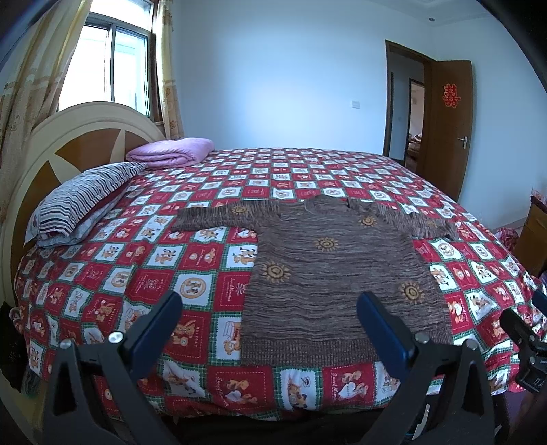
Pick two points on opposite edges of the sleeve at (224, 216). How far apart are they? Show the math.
Physical size: about 29.3 cm
Endpoints: (176, 218), (273, 215)
Apparent size = sqrt((273 - 176)^2 + (218 - 215)^2) = 97 px
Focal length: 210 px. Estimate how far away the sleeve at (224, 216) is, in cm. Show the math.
Distance from the camera = focal length * physical size / apparent size = 210 * 29.3 / 97 = 63.4 cm
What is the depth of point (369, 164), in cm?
116.4
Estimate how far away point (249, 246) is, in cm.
47.9
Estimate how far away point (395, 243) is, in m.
0.459
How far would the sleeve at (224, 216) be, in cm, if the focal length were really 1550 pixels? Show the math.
Distance from the camera = focal length * physical size / apparent size = 1550 * 29.3 / 97 = 468.2 cm
